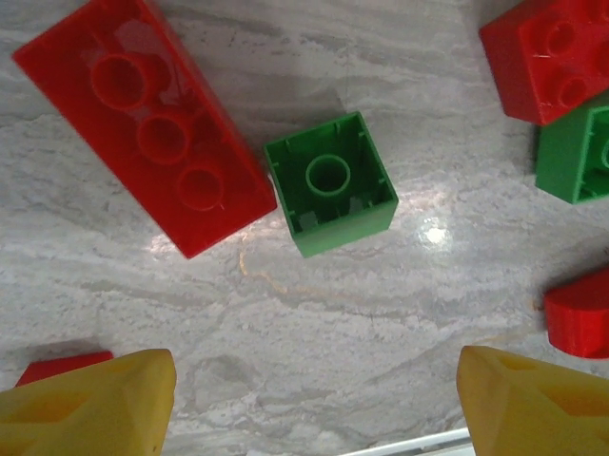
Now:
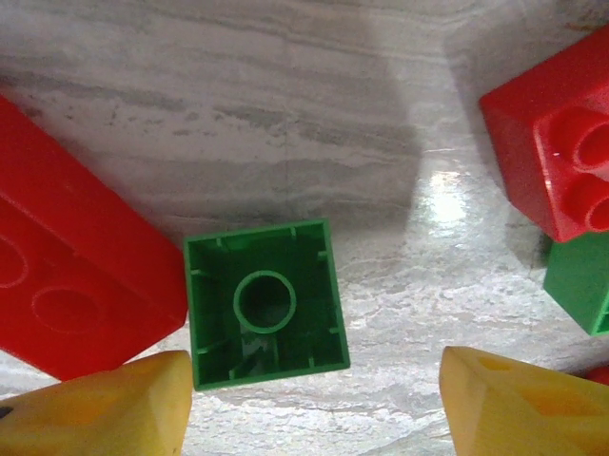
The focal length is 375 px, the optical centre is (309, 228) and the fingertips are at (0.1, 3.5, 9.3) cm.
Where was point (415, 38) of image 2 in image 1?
out of view
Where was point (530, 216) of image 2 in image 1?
[519, 116]
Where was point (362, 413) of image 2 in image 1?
[395, 320]
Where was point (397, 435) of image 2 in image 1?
[424, 346]
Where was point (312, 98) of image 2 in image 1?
[367, 28]
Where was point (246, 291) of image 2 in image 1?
[315, 170]
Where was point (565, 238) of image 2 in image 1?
[546, 121]
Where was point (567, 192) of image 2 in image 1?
[544, 82]
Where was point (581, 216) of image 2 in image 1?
[555, 97]
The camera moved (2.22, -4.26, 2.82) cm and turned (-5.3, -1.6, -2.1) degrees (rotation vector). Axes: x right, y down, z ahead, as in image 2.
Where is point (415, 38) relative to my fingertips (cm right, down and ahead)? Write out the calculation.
In image 1: out of view, so can't triangulate
Depth by eye ≈ 7.3 cm
Right of the camera = (x − centre x) × depth ÷ focal length = (415 − 309) × 7.3 ÷ 375 = 2.1 cm
Down from the camera = (y − centre y) × depth ÷ focal length = (38 − 228) × 7.3 ÷ 375 = -3.7 cm
From the fingertips = (right, down, depth) − fingertips = (2.1, -3.7, 7.3) − (0.1, 3.5, 9.3) = (2.0, -7.2, -2.0) cm
Between the fingers? no
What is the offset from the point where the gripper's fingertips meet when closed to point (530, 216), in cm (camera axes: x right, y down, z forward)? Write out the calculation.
In image 1: (519, 116)
Lens distortion: small
With the camera's turn undone = (519, 116) rotated by (5.3, 1.6, 2.1) degrees = (545, 83)
Disparity in y = 83 − 216 = -133 px
Pixels from centre = 83 − 228 = -145 px
Depth = (focal length × move down − pixels from centre × move ahead) ÷ disparity = (375 × (-4.26) − (-145) × 2.82) ÷ (-133) = (-1597.5 − (-408.9)) ÷ (-133) = -1188.6 ÷ (-133) = 8.9 cm
Right of the camera = (x − centre x) × depth ÷ focal length = (530 − 309) × 8.9 ÷ 375 = 5.2 cm
Down from the camera = (y − centre y) × depth ÷ focal length = (216 − 228) × 8.9 ÷ 375 = -0.3 cm
From the fingertips = (right, down, depth) − fingertips = (5.2, -0.3, 8.9) − (0.1, 3.5, 9.3) = (5.1, -3.8, -0.4) cm
Between the fingers? no
